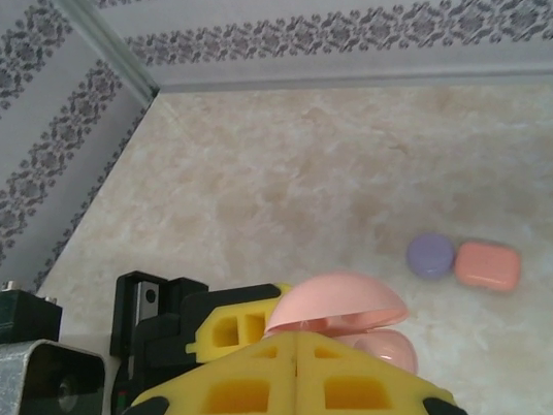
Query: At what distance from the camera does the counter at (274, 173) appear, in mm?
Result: Approximately 594 mm.
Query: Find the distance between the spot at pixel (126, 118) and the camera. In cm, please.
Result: Looks like 85.1 cm.
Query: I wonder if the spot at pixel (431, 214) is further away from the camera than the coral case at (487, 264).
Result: yes
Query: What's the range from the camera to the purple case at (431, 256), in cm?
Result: Roughly 42.1 cm.
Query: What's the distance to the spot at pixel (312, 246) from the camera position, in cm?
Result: Roughly 50.7 cm from the viewpoint.
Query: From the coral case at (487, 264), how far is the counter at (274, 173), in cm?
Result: Around 31.0 cm.
